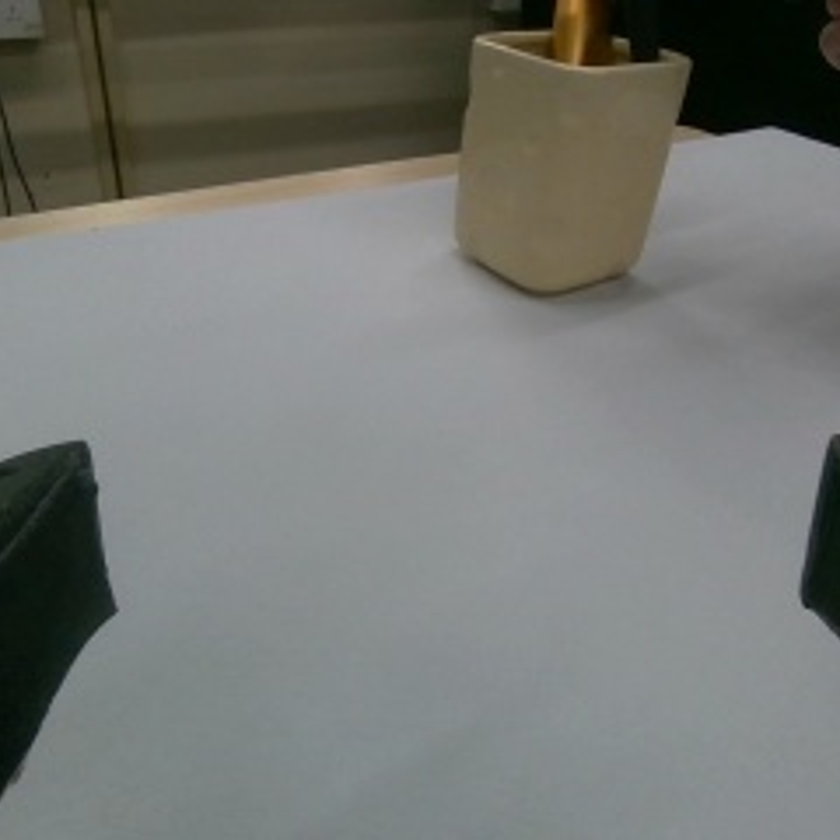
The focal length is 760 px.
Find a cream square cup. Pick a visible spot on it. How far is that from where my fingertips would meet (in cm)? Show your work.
Where the fingertips would meet: pixel (444, 471), depth ≈ 11.4 cm
Cream square cup: pixel (565, 141), depth ≈ 32.9 cm
Ahead = object depth − fingertip depth = 32.9 − 11.4 = 21.5 cm
Right of the fingertips ≈ 7.1 cm
Down from the fingertips ≈ -12.9 cm
Straight-line distance = √(ahead² + right² + down²) = √(21.5² + 7.1² + (-12.9)²) = 26.1 cm
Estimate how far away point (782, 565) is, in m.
0.238
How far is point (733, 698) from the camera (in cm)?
19.9
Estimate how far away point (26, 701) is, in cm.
7.1
